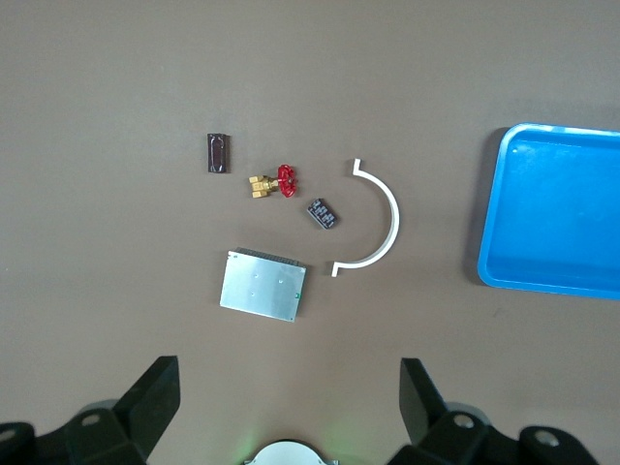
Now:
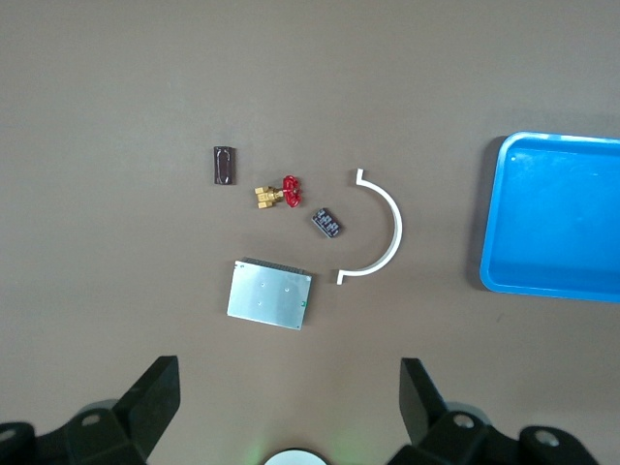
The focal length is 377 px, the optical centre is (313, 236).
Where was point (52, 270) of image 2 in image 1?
[43, 258]
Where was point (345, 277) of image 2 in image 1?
[340, 269]
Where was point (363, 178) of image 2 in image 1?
[360, 169]
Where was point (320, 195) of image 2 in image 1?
[316, 185]
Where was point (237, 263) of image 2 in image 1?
[231, 254]
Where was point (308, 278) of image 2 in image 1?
[302, 270]
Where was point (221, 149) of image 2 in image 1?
[215, 136]
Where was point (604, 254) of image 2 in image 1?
[604, 250]
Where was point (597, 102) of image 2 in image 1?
[603, 93]
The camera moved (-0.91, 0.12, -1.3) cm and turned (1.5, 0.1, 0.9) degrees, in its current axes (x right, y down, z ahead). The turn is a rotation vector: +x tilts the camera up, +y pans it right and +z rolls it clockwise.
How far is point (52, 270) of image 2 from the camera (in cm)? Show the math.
Same point in image 1: (43, 258)
Lens distortion: small
With the camera's turn undone = (43, 258) rotated by (-1.5, -0.1, -0.9) degrees = (42, 272)
Parallax in x = 42 - 52 = -10 px
Pixels from centre = 42 - 313 = -271 px
Depth = (focal length * move right - pixels from centre * move ahead) / parallax = (377 * (-0.91) - (-271) * (-1.3)) / (-10) = (-343.07 - 352.3) / (-10) = -695.37 / (-10) = 69.5 cm
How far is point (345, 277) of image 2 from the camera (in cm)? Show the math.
Same point in image 1: (340, 269)
Lens distortion: small
With the camera's turn undone = (340, 269) rotated by (-1.5, -0.1, -0.9) degrees = (340, 279)
Parallax in x = 340 - 345 = -5 px, too small to triangulate
Depth: about 66.7 cm
